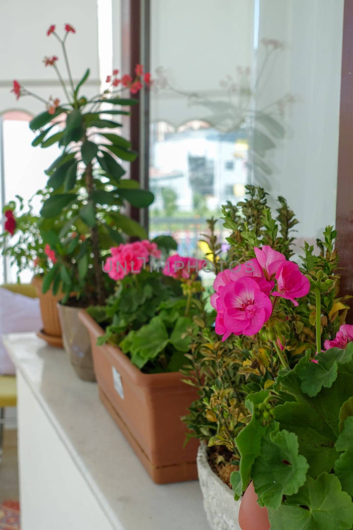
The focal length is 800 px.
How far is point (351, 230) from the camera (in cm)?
88.8
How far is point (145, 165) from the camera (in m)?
1.919
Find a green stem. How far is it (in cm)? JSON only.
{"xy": [318, 319], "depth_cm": 72.4}
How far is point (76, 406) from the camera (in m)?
1.383
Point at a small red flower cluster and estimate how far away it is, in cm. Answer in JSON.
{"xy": [129, 80], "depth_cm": 164.7}
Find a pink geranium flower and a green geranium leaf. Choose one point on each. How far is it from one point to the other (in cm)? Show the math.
Pink geranium flower: at (242, 308), depth ≈ 68.9 cm
Green geranium leaf: at (250, 438), depth ≈ 69.0 cm
Offset in the image plane ≈ 11.2 cm
Depth offset = 69.0 − 68.9 = 0.1 cm
Distance = √(offset in the image plane² + depth offset²) = √(11.2² + 0.1²) = 11.2 cm
